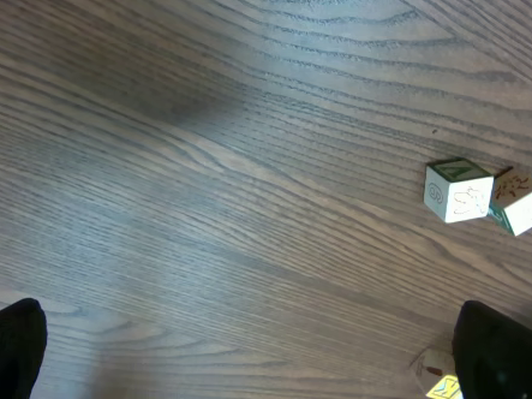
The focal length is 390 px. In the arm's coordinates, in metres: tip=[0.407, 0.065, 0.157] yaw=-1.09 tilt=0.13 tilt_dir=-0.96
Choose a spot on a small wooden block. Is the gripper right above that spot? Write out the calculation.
Small wooden block: at (521, 208)
Spot straight below the gripper: (210, 126)
Offset right in the image ≈ 0.206 m
Offset up in the image ≈ -0.053 m
Image right, in the arm's axes = (cos(yaw), sin(yaw)) = (cos(-1.09), sin(-1.09)) = (0.462, -0.887)
Image up, in the arm's axes = (-sin(yaw), cos(yaw)) = (0.887, 0.462)
Move = offset right × image right + offset up × image up = 0.206 × (0.462, -0.887) + (-0.053) × (0.887, 0.462) = (0.048, -0.207) m
Goal = tip + move = (0.407, 0.065) + (0.048, -0.207) = (0.455, -0.142) m
Distance to move = √(0.048² + (-0.207)²) = 0.212 m
Lined up (within 0.02 m)? 0.212 ≥ 0.02, so no
